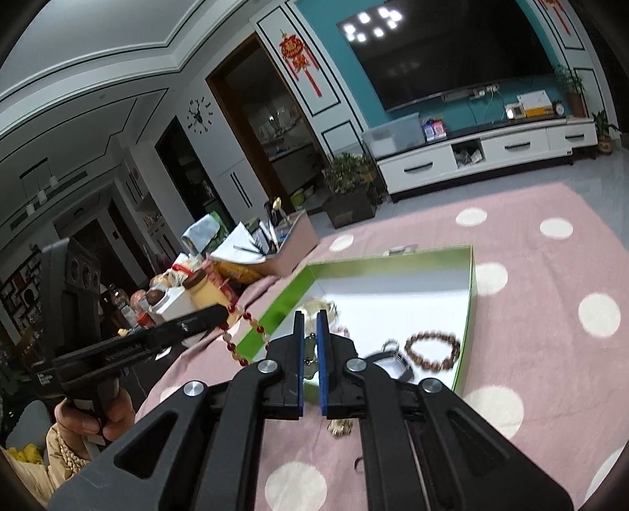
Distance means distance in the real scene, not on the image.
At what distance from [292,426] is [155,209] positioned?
4.36 metres

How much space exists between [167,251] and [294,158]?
273.4 centimetres

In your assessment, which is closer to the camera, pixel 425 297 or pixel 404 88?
pixel 425 297

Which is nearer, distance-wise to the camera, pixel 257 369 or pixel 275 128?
pixel 257 369

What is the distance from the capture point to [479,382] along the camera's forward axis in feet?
0.58

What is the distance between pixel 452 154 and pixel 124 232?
5.67 metres

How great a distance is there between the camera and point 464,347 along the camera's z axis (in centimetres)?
15.9

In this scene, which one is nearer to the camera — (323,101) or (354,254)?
(354,254)

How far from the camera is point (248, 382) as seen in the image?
0.225ft

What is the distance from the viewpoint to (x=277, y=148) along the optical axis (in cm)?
398.1

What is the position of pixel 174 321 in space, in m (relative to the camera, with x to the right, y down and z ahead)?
(-0.102, 0.048, 0.154)

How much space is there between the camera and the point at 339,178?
6.659ft

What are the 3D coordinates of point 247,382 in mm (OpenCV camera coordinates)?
(-21, 40, 68)

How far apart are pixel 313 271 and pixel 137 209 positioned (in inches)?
181.85

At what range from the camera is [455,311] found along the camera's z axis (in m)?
0.27

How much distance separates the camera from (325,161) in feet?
7.36

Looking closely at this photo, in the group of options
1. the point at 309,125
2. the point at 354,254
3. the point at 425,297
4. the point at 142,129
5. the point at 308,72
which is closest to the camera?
the point at 425,297

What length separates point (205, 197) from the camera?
3.92 metres

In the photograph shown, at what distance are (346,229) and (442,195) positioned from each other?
80.7cm

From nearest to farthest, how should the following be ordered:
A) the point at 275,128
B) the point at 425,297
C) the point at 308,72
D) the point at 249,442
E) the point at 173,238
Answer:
1. the point at 249,442
2. the point at 425,297
3. the point at 308,72
4. the point at 173,238
5. the point at 275,128

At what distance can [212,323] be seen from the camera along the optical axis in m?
0.18

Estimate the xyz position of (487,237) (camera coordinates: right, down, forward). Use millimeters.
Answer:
(305, -32, 353)

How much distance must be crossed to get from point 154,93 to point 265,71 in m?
1.67
